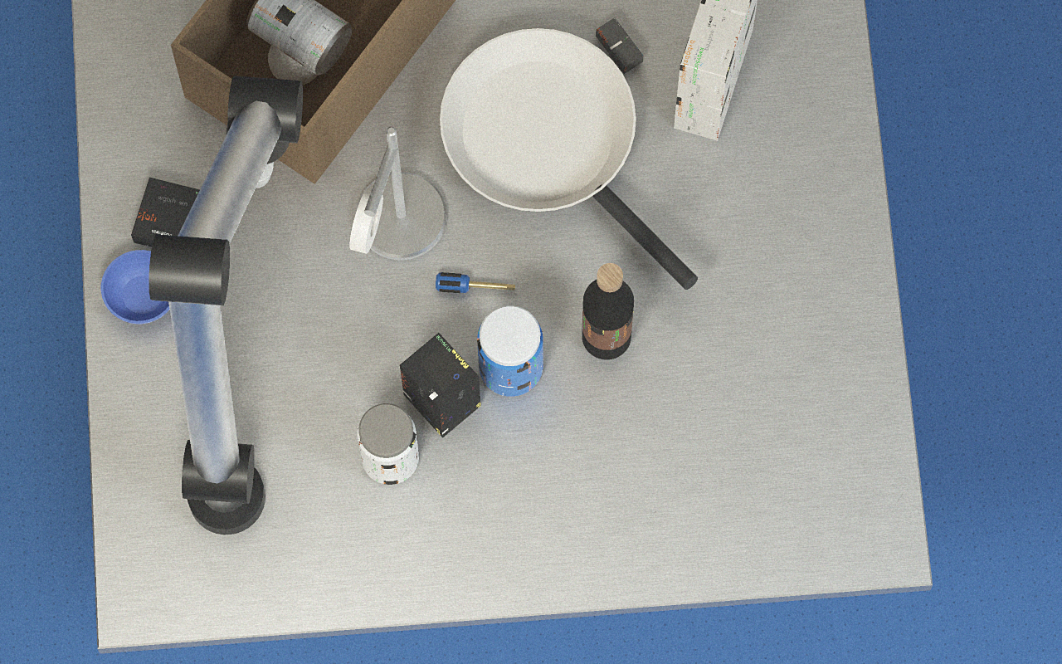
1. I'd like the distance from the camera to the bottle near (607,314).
4.04 m
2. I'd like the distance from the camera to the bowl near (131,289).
4.21 m
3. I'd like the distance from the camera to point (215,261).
3.59 m
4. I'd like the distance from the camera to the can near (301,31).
4.17 m
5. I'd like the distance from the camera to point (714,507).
4.13 m
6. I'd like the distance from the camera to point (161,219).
4.21 m
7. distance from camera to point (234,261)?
4.23 m
